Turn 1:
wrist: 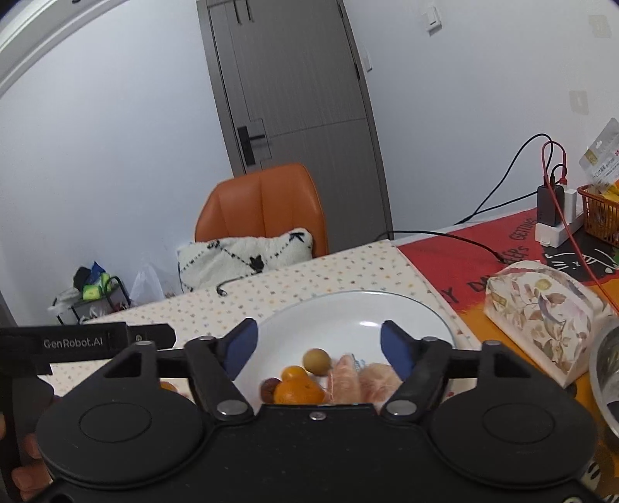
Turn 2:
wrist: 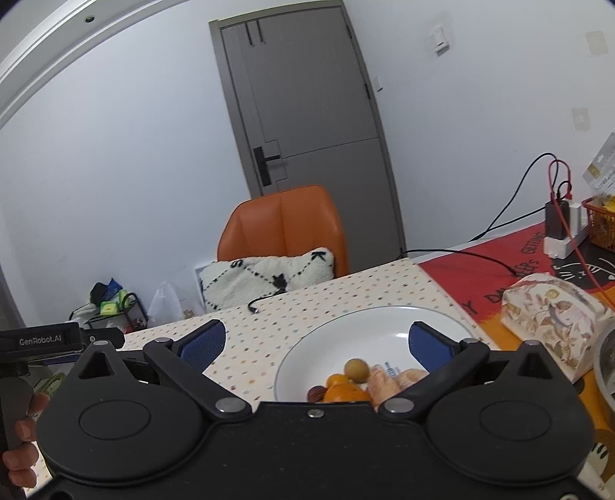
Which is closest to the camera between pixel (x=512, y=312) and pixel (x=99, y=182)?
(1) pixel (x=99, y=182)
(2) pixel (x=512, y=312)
2
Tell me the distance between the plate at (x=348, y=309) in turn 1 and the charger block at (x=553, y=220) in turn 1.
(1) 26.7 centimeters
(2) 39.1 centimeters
2
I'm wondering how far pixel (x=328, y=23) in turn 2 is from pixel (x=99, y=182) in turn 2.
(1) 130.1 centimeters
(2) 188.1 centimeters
2
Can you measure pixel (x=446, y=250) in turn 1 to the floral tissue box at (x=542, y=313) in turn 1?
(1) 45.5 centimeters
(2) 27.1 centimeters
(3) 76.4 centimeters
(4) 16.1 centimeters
2
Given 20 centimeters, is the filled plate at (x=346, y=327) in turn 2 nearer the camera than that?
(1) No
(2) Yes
1
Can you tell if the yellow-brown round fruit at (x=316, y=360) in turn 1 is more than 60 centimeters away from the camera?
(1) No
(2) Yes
1
